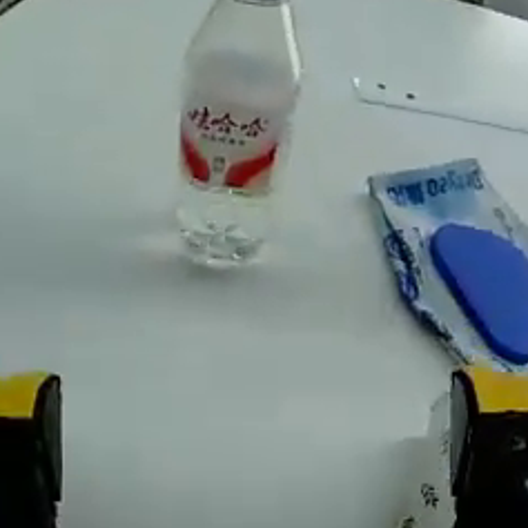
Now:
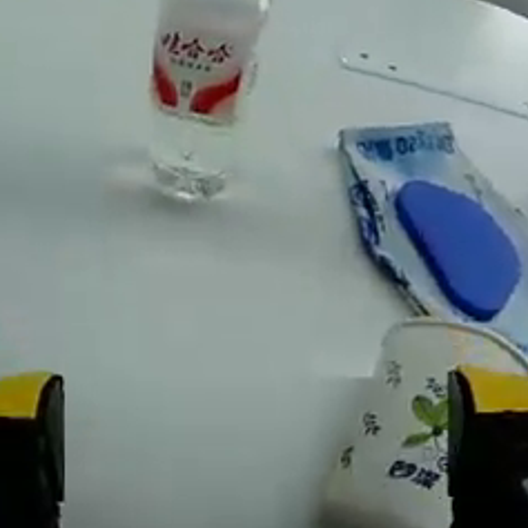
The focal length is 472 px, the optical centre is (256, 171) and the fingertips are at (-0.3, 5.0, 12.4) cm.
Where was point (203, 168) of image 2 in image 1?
[234, 232]
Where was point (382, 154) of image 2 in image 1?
[413, 198]
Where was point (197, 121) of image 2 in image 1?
[231, 194]
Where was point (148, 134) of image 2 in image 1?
[175, 200]
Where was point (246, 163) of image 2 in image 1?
[279, 224]
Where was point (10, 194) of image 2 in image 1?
[34, 270]
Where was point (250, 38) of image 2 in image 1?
[285, 110]
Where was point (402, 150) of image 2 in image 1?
[432, 192]
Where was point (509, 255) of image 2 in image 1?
out of view
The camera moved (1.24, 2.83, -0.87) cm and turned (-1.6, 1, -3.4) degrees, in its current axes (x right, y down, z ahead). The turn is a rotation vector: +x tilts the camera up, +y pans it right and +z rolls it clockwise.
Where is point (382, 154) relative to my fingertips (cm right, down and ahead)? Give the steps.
Same point in image 1: (413, 198)
Lens distortion: small
Without the rotation = (413, 198) rotated by (1.6, -1, 3.4) degrees = (402, 194)
Shift in y = 194 - 154 = 40 px
Pixels from centre = 194 - 171 = 23 px
Depth = (focal length × move down - pixels from centre × move ahead) / shift = (472 × 2.83 - 23 × (-0.87)) / 40 = (1335.76 - (-20.01)) / 40 = 1355.77 / 40 = 33.9 cm
Right of the camera ≈ 9.3 cm
Down from the camera ≈ -1.2 cm
Offset = (right, down, depth) - fingertips = (9.3, -1.2, 33.9) - (-0.3, 5.0, 12.4) = (9.6, -6.2, 21.5) cm
Between the fingers? no
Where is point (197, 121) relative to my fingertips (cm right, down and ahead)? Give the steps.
Same point in image 1: (231, 194)
Lens distortion: small
Without the rotation = (231, 194) rotated by (1.6, -1, 3.4) degrees = (222, 179)
Shift in y = 179 - 121 = 58 px
Pixels from centre = 179 - 171 = 8 px
Depth = (focal length × move down - pixels from centre × move ahead) / shift = (472 × 2.83 - 8 × (-0.87)) / 58 = (1335.76 - (-6.96)) / 58 = 1342.72 / 58 = 23.2 cm
Right of the camera = (x - centre x) × depth / focal length = (197 - 256) × 23.2 / 472 = -2.9 cm
Down from the camera = (y - centre y) × depth / focal length = (121 - 171) × 23.2 / 472 = -2.5 cm
Offset = (right, down, depth) - fingertips = (-2.9, -2.5, 23.2) - (-0.3, 5.0, 12.4) = (-2.6, -7.5, 10.8) cm
Between the fingers? no
